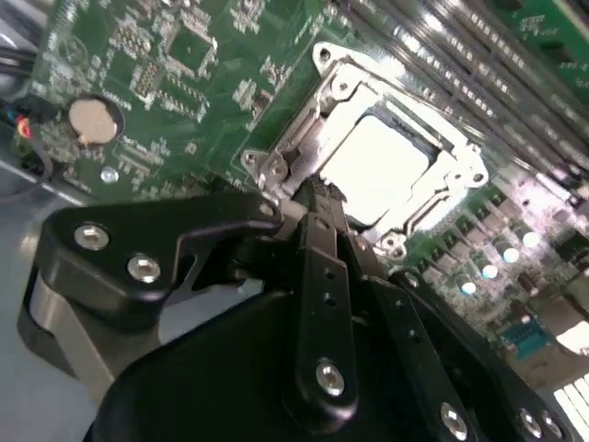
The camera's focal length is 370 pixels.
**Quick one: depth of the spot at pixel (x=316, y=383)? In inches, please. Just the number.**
2.4

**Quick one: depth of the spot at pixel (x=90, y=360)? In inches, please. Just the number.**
2.5

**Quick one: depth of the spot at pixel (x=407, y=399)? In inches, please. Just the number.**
2.7

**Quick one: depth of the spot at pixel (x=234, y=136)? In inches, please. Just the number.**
6.5

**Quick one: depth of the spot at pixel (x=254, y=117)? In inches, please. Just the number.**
6.3

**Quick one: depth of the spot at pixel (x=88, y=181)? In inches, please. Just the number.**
7.0

